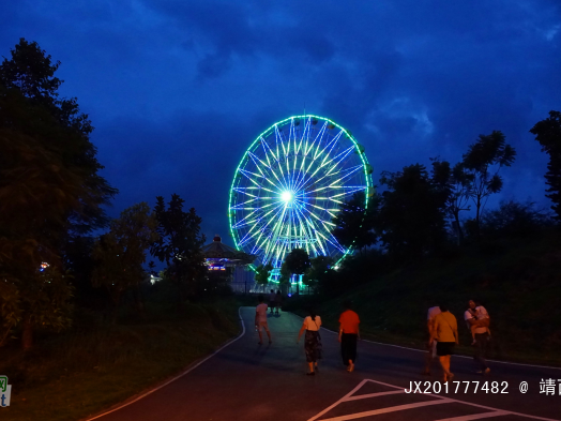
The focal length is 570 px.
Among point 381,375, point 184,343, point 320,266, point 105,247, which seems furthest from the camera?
point 320,266

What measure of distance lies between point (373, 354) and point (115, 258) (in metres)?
10.1

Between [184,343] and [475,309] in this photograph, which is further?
[184,343]

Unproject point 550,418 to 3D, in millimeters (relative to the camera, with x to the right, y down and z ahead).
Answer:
(3638, 2798, 7873)

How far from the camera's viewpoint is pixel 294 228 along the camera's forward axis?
40812 mm

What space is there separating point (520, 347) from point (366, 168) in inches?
905

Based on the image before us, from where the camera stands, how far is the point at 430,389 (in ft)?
33.6

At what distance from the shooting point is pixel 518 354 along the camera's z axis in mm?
16579

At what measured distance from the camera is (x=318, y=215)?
3987 centimetres

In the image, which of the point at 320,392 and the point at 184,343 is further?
the point at 184,343

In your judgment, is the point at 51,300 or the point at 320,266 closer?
the point at 51,300

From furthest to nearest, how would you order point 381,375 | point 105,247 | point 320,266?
point 320,266 → point 105,247 → point 381,375

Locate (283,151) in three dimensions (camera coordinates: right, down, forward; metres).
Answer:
(0.19, -4.26, 41.56)

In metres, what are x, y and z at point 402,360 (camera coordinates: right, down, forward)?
(3.12, 3.86, 14.90)

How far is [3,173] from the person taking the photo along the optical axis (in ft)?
32.5

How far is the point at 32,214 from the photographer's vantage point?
10.3 metres

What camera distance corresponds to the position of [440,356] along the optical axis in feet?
35.8

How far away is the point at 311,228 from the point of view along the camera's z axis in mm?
40445

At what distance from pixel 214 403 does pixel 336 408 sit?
82.2 inches

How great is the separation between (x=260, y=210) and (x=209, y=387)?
30.9 metres

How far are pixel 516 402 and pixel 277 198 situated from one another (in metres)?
32.3

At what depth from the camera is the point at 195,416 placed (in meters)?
8.55

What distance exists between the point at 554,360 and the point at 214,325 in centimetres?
1504
